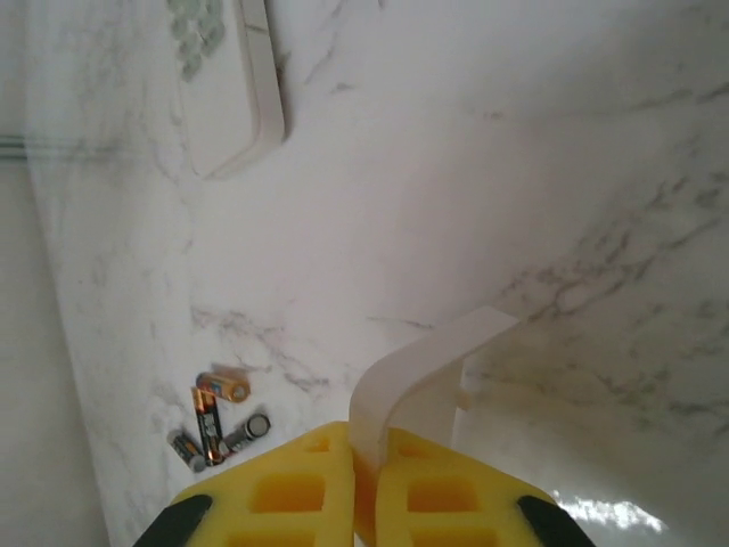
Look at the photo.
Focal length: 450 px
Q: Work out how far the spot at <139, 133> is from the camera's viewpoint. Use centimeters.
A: ~27.2 centimeters
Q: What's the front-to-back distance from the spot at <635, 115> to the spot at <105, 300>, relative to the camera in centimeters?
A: ~34.0 centimeters
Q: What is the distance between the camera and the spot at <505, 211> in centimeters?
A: ~9.5 centimeters
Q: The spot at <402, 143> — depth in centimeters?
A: ~11.4 centimeters
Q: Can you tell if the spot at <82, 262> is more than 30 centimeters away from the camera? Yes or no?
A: yes
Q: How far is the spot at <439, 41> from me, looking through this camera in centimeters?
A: ~10.1 centimeters
